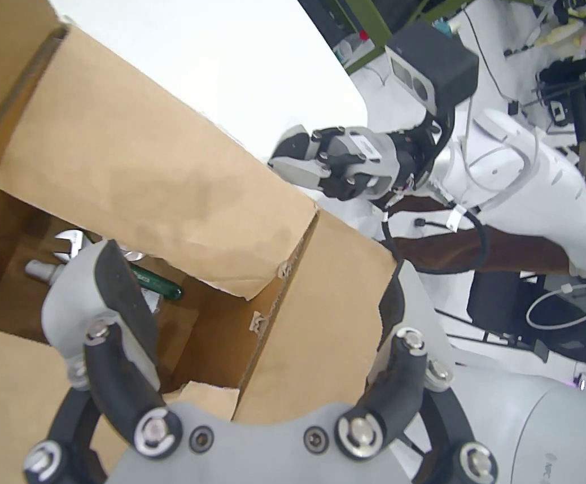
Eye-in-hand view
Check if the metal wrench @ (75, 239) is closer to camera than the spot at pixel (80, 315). no
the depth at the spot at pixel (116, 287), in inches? 3.5 in
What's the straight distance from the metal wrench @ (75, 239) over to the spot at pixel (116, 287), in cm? 23.5 cm
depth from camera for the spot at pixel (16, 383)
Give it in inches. 5.3 in
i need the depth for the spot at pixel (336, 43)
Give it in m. 1.089 m
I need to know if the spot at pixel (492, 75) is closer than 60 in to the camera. no
